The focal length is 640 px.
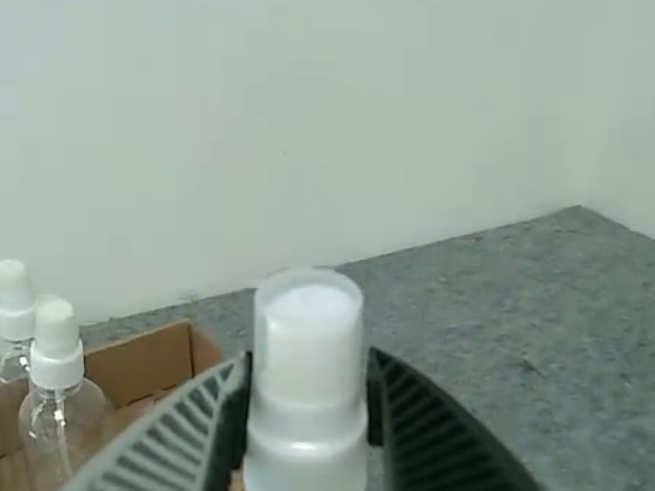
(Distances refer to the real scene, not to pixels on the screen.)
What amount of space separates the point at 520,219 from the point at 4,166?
0.573 m

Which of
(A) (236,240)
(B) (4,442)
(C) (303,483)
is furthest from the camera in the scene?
(A) (236,240)

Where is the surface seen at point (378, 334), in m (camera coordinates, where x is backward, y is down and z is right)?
(-0.547, 0.076, 0.044)

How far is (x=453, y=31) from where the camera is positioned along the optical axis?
2.048 feet

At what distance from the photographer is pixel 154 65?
489 mm

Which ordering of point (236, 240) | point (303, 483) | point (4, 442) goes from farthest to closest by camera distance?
point (236, 240)
point (4, 442)
point (303, 483)

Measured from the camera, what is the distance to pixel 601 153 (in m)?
0.797

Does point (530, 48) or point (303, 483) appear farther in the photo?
point (530, 48)

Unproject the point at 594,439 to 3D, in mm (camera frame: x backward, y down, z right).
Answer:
(-442, 135, 185)

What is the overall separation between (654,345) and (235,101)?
0.415m

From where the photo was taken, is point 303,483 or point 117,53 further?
point 117,53

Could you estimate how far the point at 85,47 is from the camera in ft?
1.508

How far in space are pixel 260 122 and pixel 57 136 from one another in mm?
164

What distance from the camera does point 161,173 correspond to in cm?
52.6

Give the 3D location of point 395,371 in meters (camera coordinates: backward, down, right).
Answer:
(-0.128, 0.025, 0.014)

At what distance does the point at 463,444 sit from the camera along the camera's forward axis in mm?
101

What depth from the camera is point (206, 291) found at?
0.592m

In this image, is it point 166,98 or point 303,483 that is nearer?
point 303,483

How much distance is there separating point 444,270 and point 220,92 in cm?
28.8

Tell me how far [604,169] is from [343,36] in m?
0.415

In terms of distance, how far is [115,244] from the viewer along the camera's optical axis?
52.8cm

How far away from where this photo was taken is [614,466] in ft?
1.379

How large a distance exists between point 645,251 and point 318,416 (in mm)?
700
